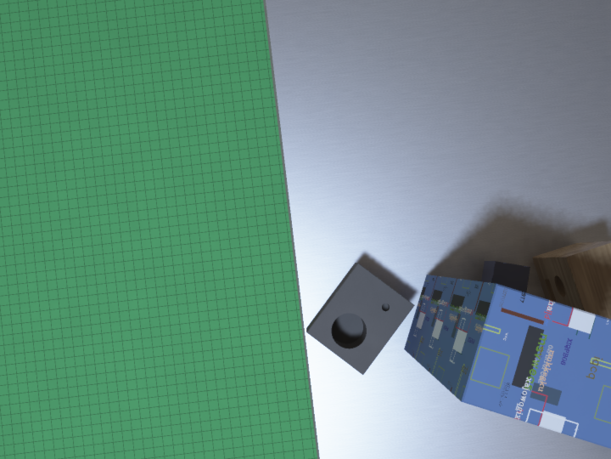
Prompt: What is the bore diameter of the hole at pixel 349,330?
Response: 2.6 centimetres

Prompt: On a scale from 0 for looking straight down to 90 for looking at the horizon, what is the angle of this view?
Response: 2°

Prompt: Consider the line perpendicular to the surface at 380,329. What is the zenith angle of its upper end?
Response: 0°

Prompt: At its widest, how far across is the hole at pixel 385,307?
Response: 0.6 centimetres

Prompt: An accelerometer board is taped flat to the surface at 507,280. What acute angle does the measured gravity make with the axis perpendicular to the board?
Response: 0°

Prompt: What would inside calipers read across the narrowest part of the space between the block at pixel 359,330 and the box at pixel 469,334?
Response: 0.8 centimetres

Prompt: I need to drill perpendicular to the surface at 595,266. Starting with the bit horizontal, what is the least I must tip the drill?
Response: 90°

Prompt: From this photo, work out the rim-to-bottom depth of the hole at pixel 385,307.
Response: 0.8 centimetres

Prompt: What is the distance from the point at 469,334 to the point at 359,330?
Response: 18.1 centimetres

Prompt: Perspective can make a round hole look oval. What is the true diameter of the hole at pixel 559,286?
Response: 1.7 centimetres

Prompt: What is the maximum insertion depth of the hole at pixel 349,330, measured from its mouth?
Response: 3.0 centimetres

